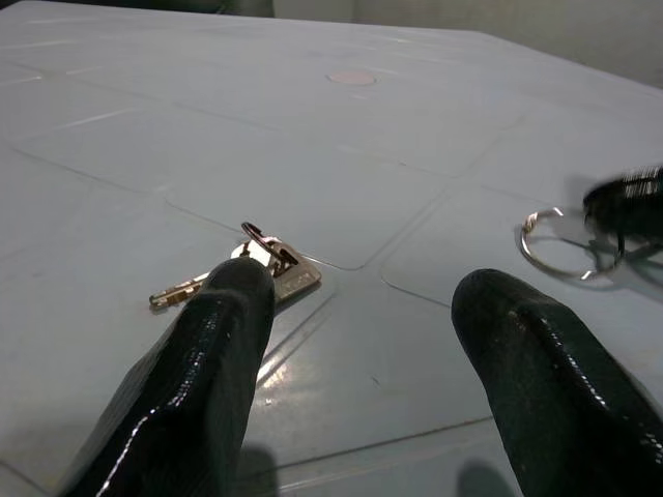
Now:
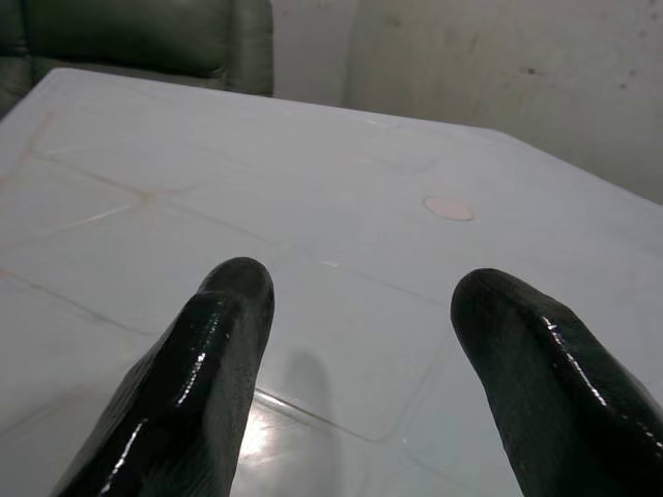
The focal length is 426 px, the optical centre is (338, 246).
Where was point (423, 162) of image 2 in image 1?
[356, 52]
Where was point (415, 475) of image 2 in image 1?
[151, 218]
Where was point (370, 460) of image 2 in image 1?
[117, 209]
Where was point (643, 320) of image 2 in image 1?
[498, 147]
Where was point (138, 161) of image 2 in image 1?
[50, 55]
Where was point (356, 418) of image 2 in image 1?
[126, 190]
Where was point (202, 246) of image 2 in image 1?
[69, 102]
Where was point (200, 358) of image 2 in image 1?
on the gripper
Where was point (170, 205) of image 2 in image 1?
[58, 79]
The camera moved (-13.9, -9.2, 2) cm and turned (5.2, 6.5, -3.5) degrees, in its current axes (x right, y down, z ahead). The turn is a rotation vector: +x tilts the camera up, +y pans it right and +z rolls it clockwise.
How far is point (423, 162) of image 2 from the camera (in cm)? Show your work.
Match in image 1: (356, 52)
Lens distortion: small
With the camera's turn undone = (356, 52) rotated by (-5.2, -6.5, 3.5) degrees = (318, 97)
Disparity in x = 318 - 423 = -105 px
Pixels from centre = 318 - 338 = -20 px
Depth = (focal length · move right - pixels from centre · move ahead) / disparity = (426 · (-13.9) - (-20) · 2) / (-105) = (-5921.4 - (-40)) / (-105) = -5881.4 / (-105) = 56.0 cm
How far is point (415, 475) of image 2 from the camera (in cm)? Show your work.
Match in image 1: (151, 218)
Lens distortion: small
With the camera's turn undone = (151, 218) rotated by (-5.2, -6.5, 3.5) degrees = (92, 243)
Disparity in x = 92 - 415 = -323 px
Pixels from centre = 92 - 338 = -246 px
Depth = (focal length · move right - pixels from centre · move ahead) / disparity = (426 · (-13.9) - (-246) · 2) / (-323) = (-5921.4 - (-492)) / (-323) = -5429.4 / (-323) = 16.8 cm
